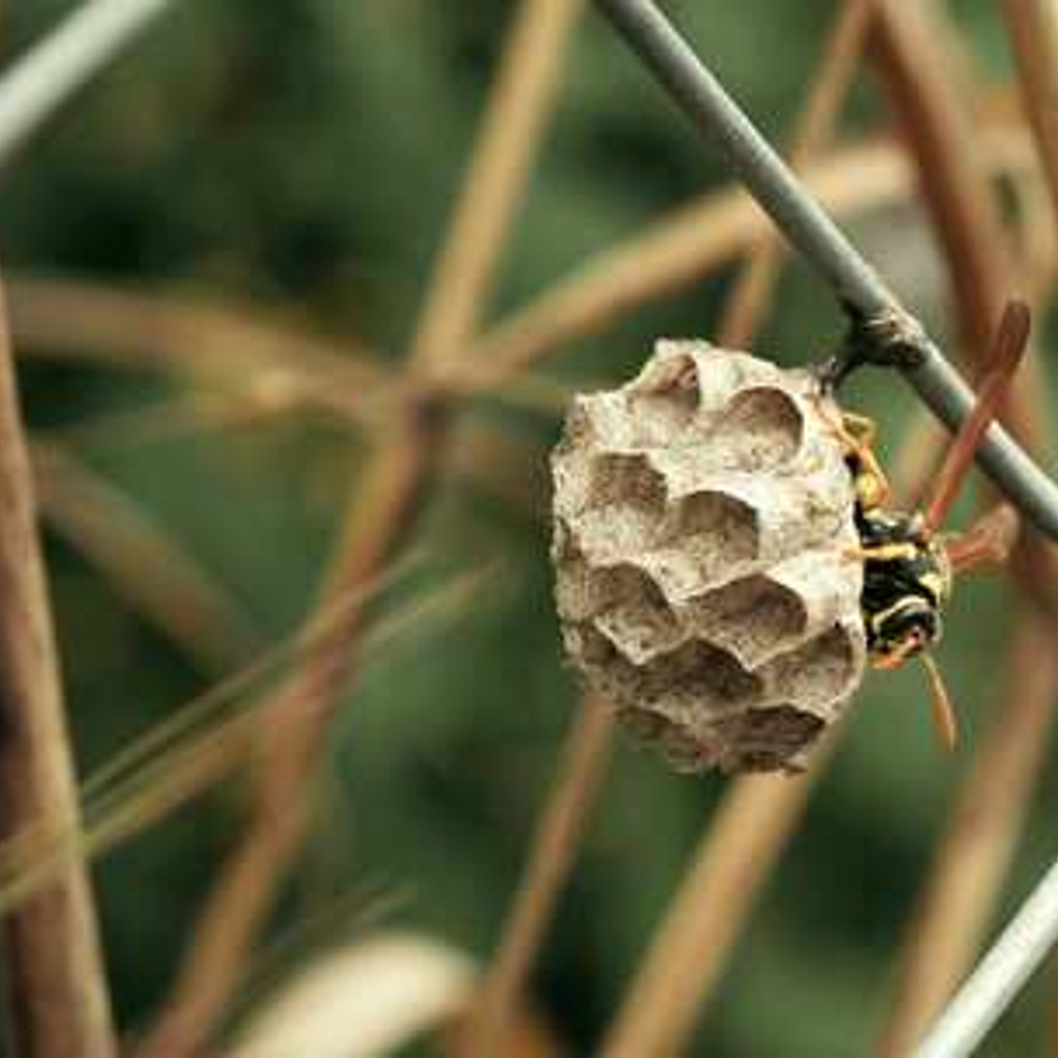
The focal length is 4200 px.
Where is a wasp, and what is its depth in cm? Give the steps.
Position in the image: (920, 534)
Edge pixels: (892, 666), (1011, 304)
Span in the image = √((1011 − 892)² + (666 − 304)²) = 381 px
Actual span ≈ 2.4 cm
Distance = focal length × actual span / span in the image = 4200 × 2.4 / 381 = 26.5 cm
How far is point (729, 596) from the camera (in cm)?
25.3
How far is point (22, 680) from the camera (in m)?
0.296
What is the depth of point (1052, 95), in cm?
31.1
